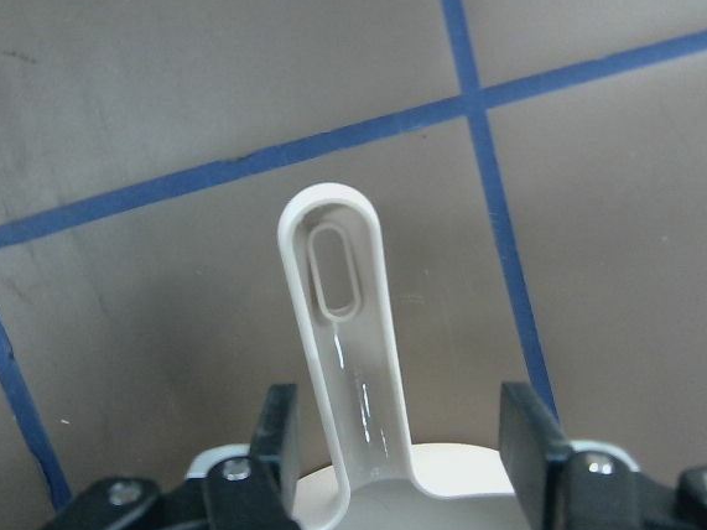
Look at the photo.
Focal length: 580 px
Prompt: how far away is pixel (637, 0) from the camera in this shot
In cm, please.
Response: 27.4 centimeters

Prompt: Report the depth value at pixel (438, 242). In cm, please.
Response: 27.8 centimeters

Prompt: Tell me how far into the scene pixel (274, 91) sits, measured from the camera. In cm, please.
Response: 25.9 centimeters

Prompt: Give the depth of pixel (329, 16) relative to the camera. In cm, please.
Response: 25.7 centimeters

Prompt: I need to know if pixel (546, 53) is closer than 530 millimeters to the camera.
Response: yep

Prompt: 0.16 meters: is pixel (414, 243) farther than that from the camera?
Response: yep

